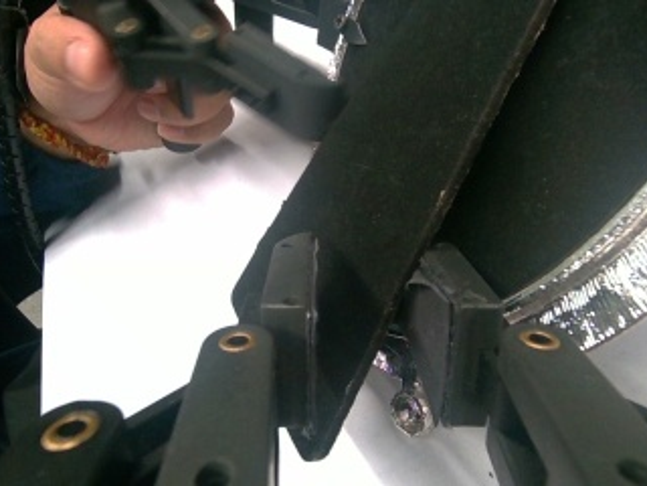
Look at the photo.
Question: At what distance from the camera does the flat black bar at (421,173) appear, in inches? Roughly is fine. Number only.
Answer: 3

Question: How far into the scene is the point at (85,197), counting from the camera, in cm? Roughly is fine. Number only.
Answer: 30

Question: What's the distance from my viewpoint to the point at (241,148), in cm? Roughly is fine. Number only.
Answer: 25

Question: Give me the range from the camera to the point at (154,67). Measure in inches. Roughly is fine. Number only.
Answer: 6

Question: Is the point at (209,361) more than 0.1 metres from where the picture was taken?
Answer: No

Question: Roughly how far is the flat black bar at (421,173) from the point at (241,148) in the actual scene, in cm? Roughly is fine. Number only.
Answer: 19

